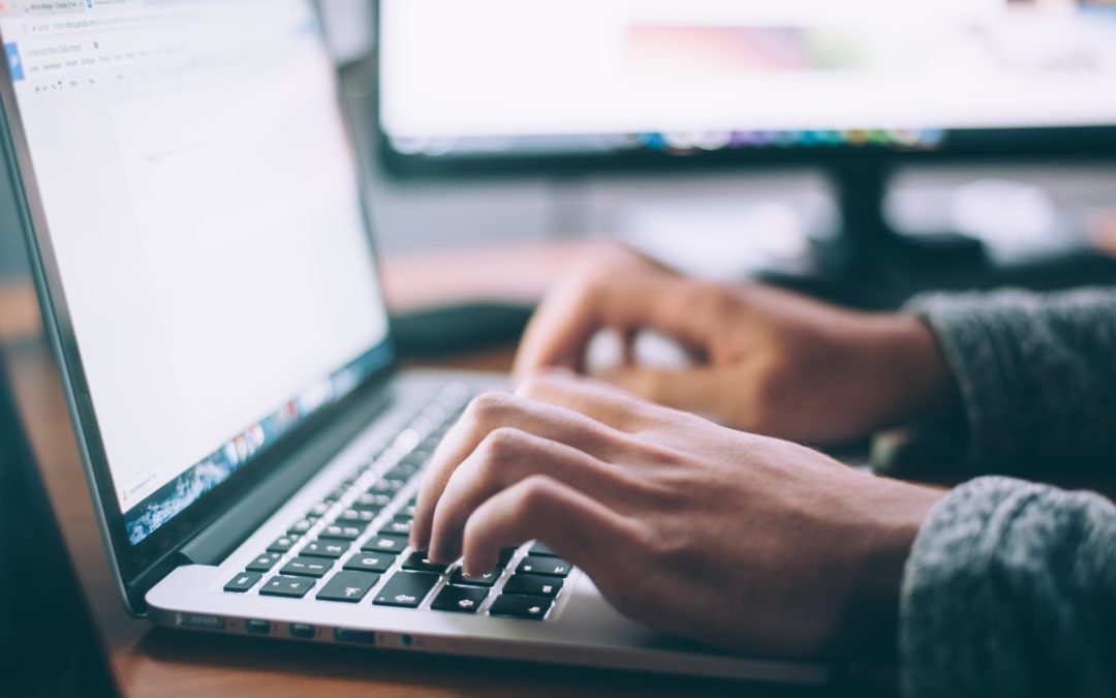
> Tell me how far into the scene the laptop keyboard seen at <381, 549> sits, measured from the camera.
Roughly 48.7cm from the viewpoint.
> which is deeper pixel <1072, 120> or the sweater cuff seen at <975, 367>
Pixel <1072, 120> lies farther out.
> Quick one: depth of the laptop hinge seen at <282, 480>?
54.8cm from the camera.
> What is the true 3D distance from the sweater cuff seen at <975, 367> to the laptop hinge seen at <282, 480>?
Straight line: 28.8cm.
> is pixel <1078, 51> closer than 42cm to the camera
no
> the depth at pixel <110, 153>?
It's roughly 48.6cm from the lens.
